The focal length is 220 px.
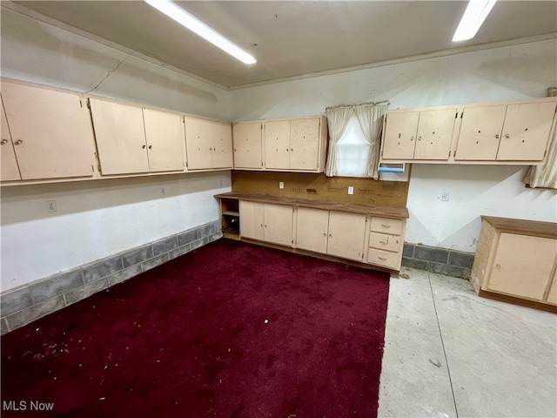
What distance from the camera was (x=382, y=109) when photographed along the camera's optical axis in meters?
3.19

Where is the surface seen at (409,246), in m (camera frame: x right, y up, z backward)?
(1.97, -0.57, -3.35)

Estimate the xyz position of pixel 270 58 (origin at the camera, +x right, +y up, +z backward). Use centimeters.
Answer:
(-12, 209, -311)

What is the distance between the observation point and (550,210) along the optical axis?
103 inches

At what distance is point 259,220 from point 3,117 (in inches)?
120

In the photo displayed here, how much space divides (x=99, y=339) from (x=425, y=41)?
4633 mm

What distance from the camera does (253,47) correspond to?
2.77 meters

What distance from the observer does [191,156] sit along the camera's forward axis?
3.39 metres

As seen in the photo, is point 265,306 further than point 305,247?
No

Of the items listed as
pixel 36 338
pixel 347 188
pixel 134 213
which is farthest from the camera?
pixel 347 188

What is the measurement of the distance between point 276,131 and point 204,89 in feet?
5.07

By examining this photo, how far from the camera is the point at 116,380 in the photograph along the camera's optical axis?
1664 millimetres

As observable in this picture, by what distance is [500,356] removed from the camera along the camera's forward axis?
1.89m

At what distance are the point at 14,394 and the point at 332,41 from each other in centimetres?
425

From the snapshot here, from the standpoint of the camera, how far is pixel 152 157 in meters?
2.89

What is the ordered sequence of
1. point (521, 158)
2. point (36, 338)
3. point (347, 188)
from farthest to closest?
point (347, 188)
point (521, 158)
point (36, 338)

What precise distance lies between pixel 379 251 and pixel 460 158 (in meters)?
1.49

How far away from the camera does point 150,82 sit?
3104 millimetres

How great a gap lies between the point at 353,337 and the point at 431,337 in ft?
2.37

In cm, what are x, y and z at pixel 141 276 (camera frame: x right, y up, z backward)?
(-190, -93, -309)

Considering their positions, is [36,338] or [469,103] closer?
[36,338]

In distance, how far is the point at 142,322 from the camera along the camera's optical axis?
2232 mm

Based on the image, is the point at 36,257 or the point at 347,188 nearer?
the point at 36,257
